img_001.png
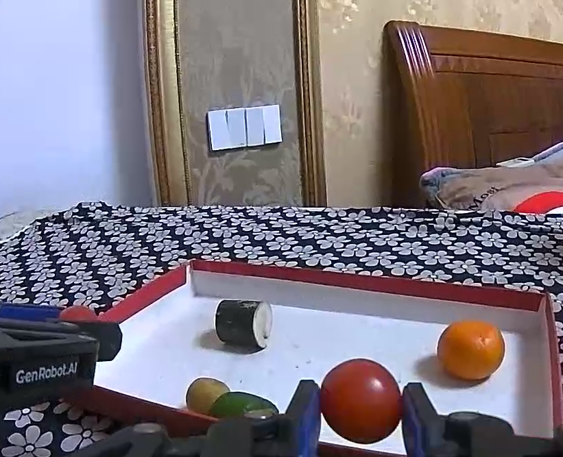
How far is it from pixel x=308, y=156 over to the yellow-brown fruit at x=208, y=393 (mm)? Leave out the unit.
1012
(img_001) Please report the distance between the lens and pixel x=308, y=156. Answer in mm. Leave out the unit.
1260
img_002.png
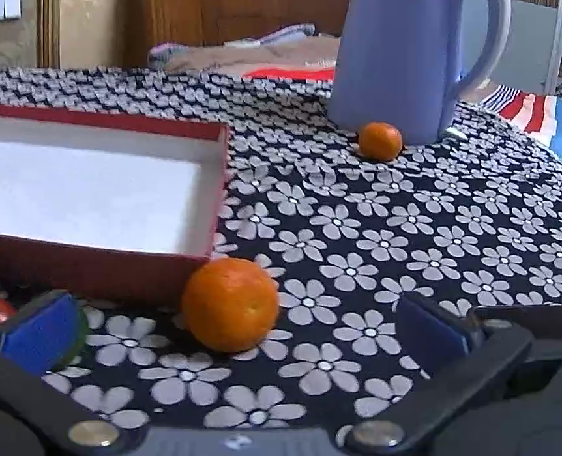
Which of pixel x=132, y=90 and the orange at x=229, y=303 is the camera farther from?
pixel x=132, y=90
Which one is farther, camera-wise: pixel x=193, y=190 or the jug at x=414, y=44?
jug at x=414, y=44
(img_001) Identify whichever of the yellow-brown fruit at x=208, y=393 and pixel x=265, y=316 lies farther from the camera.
pixel x=265, y=316
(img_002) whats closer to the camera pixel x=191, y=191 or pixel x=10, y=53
pixel x=191, y=191
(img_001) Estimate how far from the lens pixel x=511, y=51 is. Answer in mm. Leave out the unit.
1440
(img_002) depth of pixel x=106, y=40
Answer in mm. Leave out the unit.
1246
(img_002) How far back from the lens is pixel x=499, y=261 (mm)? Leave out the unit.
322
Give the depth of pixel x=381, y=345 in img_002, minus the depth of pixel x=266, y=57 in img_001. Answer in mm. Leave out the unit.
-934
